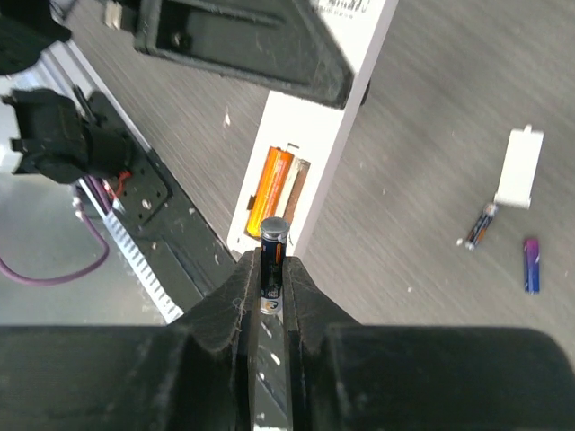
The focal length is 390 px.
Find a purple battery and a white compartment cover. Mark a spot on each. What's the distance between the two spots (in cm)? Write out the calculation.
Purple battery: at (531, 265), depth ≈ 31.4 cm
White compartment cover: at (519, 166), depth ≈ 32.3 cm
Offset across the image ≈ 8.2 cm
Depth offset = 32.3 - 31.4 = 0.9 cm
Distance = √(offset across the image² + depth offset²) = √(8.2² + 0.9²) = 8.2 cm
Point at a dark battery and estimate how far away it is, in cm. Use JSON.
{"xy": [274, 247], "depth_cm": 12.6}
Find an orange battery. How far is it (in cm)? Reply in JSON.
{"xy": [270, 178], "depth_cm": 17.5}
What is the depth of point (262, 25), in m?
0.151
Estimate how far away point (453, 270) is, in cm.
34.6
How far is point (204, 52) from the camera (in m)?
0.163
